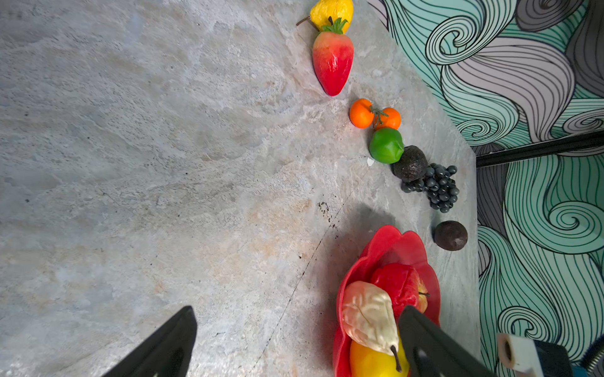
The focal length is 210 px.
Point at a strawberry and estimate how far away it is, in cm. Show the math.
Pixel: (332, 47)
Edge pixels: (312, 57), (353, 57)
Size in the image = 353 - 312 = 41 px
Actual size ≈ 5.6 cm
Distance from the camera = focal length · actual size / size in the image = 210 · 5.6 / 41 = 28.7 cm
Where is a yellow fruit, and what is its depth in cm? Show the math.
Pixel: (343, 12)
Edge pixels: (310, 16), (352, 16)
Size in the image = 352 - 310 = 42 px
Actual size ≈ 5.9 cm
Distance from the camera = focal length · actual size / size in the image = 210 · 5.9 / 42 = 29.5 cm
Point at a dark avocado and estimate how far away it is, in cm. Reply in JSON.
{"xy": [450, 232], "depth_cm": 44.6}
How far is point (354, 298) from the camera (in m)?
0.253
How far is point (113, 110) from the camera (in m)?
0.172
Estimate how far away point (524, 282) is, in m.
0.607
